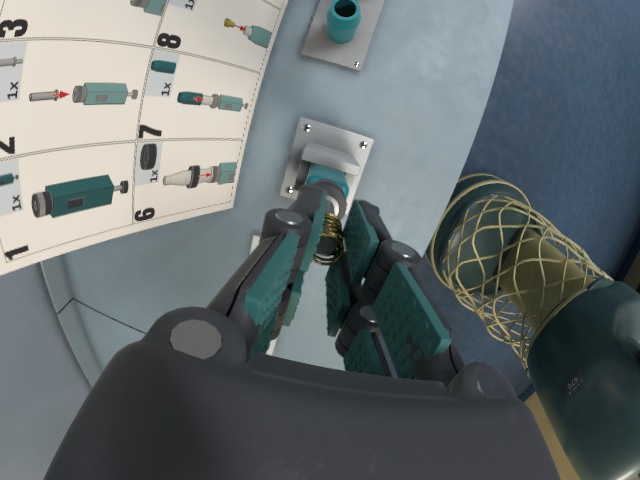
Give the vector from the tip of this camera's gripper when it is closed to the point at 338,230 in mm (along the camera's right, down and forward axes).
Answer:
(7, -11, 11)

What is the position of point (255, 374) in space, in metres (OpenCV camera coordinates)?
(-0.009, 0.019, 0.035)

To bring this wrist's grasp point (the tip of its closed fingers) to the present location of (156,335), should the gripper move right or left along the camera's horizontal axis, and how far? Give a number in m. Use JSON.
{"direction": "left", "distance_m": 0.027}

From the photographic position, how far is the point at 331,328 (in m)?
0.113

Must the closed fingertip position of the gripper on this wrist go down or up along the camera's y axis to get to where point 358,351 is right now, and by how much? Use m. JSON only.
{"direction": "down", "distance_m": 0.034}

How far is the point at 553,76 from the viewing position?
828mm

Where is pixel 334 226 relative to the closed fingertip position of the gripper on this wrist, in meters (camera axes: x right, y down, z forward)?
(0.005, -0.013, 0.010)

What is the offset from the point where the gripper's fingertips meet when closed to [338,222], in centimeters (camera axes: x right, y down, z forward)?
(0.7, -1.6, 2.0)

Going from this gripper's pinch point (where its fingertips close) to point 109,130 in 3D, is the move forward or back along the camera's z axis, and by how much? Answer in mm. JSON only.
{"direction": "forward", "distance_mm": 29}

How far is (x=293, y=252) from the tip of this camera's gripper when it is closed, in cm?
5.4

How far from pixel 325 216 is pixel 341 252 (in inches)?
0.99

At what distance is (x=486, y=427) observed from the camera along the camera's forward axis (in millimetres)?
31

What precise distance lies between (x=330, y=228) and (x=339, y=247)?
12mm

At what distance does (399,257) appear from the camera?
0.280 ft

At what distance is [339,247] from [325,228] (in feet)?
0.045

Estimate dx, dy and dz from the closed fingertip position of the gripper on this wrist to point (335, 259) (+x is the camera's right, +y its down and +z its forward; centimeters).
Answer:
(0.5, 0.3, 0.6)

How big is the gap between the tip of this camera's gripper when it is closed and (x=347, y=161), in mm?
141

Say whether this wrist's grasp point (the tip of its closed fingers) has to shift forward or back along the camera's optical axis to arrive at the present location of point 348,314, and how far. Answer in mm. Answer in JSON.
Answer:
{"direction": "back", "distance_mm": 21}

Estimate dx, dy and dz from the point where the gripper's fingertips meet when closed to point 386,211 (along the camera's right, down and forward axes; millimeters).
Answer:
(82, -43, 212)

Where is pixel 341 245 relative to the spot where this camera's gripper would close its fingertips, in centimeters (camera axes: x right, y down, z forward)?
(0.7, -0.4, 0.1)
